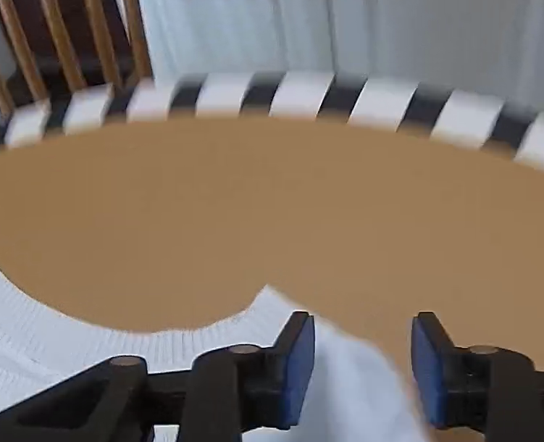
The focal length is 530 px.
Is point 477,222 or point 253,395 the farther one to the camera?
point 477,222

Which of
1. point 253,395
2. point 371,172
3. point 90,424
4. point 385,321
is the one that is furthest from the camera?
point 371,172

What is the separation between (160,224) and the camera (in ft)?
0.851

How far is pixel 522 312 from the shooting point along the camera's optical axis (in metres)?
0.193

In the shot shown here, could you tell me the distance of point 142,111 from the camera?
320 millimetres

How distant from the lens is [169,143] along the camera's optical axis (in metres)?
0.297

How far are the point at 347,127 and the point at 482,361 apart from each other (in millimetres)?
199

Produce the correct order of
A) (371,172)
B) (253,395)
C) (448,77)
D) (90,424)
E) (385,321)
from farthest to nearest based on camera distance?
(448,77) → (371,172) → (385,321) → (253,395) → (90,424)

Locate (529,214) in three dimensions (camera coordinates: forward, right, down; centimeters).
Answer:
(22.0, 11.4, -0.2)

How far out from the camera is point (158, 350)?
21.6 cm

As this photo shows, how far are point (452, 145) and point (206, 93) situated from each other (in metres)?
0.149

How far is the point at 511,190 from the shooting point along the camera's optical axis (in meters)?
0.230

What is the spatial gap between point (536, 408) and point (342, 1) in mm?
931

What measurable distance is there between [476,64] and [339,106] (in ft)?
2.435

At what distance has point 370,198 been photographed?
24.4 cm

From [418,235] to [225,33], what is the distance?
2.899 feet

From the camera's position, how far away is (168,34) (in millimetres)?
1047

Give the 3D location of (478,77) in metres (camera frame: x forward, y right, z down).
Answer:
(0.929, 0.380, -0.269)

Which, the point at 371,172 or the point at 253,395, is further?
the point at 371,172

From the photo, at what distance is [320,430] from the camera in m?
0.181

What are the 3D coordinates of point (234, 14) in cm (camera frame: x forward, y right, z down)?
(97.5, -8.1, -38.9)

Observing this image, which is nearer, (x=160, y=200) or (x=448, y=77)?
(x=160, y=200)

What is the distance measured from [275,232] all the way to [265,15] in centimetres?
81.4
